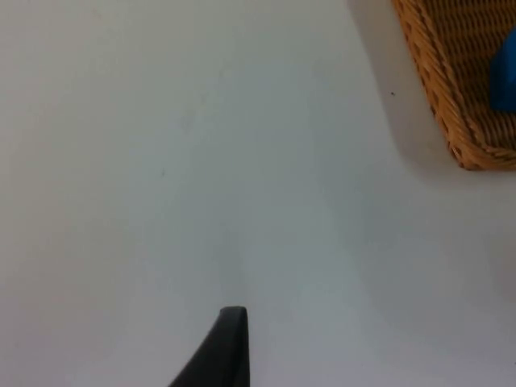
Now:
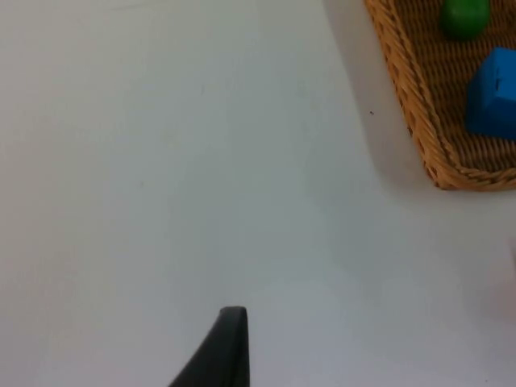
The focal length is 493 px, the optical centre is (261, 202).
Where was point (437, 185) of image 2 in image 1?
[462, 165]
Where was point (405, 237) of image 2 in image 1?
[429, 219]
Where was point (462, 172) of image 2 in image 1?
[488, 151]
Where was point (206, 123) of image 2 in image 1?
[226, 111]
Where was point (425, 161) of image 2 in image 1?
[449, 141]
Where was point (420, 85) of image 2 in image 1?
[442, 63]
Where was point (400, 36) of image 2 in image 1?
[421, 14]
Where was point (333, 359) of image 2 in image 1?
[359, 342]
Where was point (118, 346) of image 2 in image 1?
[147, 333]
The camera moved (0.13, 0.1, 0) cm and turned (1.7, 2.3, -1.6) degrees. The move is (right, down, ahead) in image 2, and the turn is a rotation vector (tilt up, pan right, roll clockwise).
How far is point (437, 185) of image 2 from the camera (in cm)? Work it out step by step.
Same point in image 1: (462, 165)
Lens distortion: small
With the camera's turn undone = (462, 165) rotated by (-1.7, -2.3, 1.6) degrees = (440, 185)
Shift in x = 440 - 437 = 3 px, too small to triangulate
Depth ≈ 41.9 cm
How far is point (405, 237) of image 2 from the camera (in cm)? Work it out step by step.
Same point in image 1: (429, 219)
Lens distortion: small
With the camera's turn undone = (429, 219) rotated by (-1.7, -2.3, 1.6) degrees = (407, 238)
Shift in x = 407 - 405 = 2 px, too small to triangulate
Depth ≈ 40.2 cm
